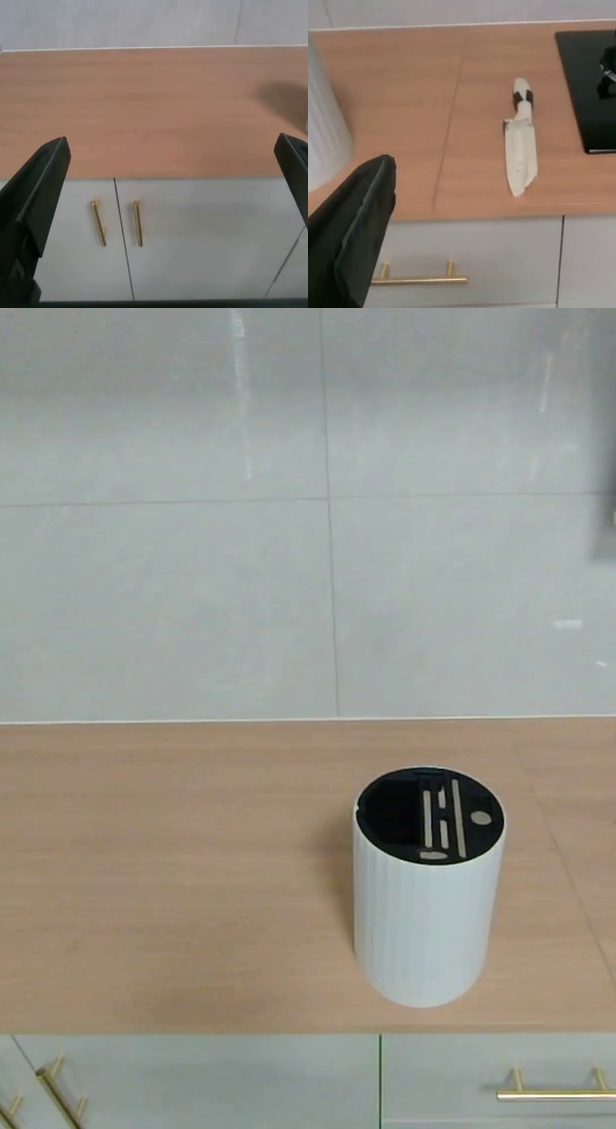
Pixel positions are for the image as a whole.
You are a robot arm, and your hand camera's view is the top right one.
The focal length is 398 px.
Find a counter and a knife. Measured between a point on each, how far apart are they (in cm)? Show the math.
Counter: at (413, 112), depth ≈ 63.0 cm
Knife: at (519, 151), depth ≈ 52.6 cm
Gap across the image ≈ 18.1 cm
Depth gap = 63.0 − 52.6 = 10.4 cm
Total distance = √(gap across the image² + depth gap²) = √(18.1² + 10.4²) = 20.9 cm
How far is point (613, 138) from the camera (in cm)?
56.3
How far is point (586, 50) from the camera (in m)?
0.777
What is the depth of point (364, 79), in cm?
71.7
